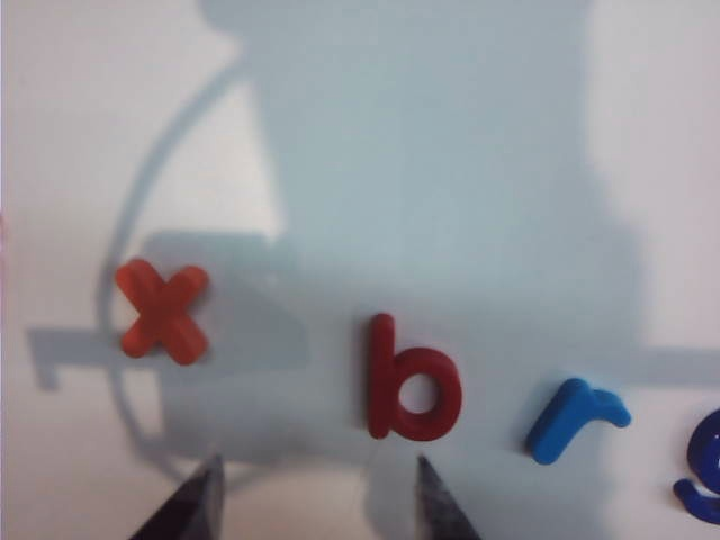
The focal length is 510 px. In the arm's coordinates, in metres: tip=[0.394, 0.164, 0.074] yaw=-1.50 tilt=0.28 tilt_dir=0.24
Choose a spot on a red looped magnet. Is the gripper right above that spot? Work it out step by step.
Red looped magnet: at (390, 370)
Where the gripper would land: (340, 375)
Gap right in the image ≈ 0.013 m
Gap up in the image ≈ 0.004 m
Image right, in the arm's axes = (cos(yaw), sin(yaw)) = (cos(-1.50), sin(-1.50)) = (0.071, -0.997)
Image up, in the arm's axes = (-sin(yaw), cos(yaw)) = (0.997, 0.071)
Move = gap right · image right + gap up · image up = 0.013 · (0.071, -0.997) + 0.004 · (0.997, 0.071) = (0.005, -0.013) m
Goal = tip + move = (0.394, 0.164) + (0.005, -0.013) = (0.399, 0.151) m
Distance to move = √(0.005² + (-0.013)²) = 0.014 m
Lined up (within 0.02 m)? 0.014 < 0.02, so yes
